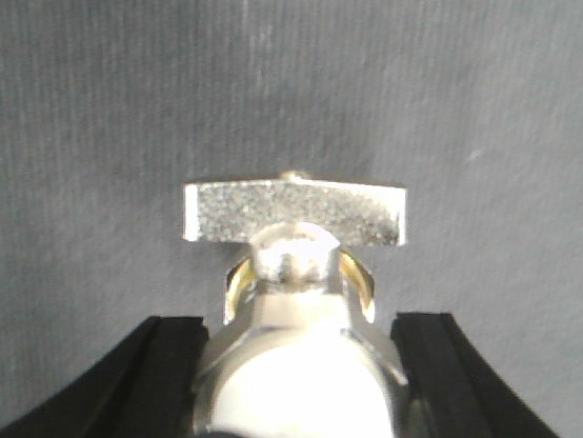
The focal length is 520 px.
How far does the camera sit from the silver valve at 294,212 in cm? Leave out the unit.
10.6

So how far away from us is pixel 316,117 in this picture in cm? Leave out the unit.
15.4

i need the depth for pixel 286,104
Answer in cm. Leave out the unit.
15.2

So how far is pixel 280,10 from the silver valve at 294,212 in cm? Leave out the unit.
6.9

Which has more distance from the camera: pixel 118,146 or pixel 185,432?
pixel 118,146

